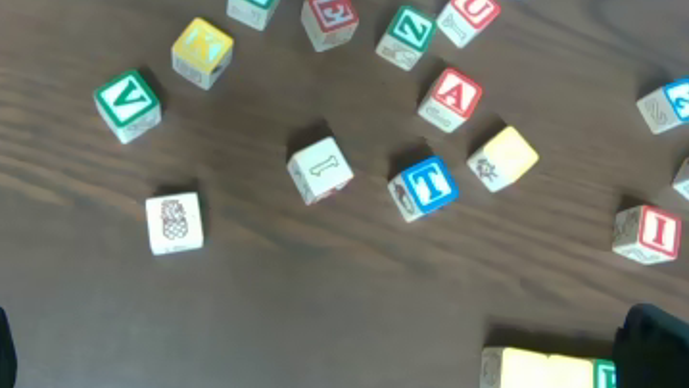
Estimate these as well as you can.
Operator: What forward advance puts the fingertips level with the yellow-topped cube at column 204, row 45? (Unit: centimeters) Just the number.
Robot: 31.9
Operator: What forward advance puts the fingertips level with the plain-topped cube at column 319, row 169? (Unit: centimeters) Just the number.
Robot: 27.0
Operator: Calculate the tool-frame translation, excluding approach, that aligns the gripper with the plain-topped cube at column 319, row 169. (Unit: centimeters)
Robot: 0.6 to the right, then 12.9 down
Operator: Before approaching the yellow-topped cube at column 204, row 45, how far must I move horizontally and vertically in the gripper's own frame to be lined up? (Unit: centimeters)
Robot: 6.9 to the left, then 6.3 down
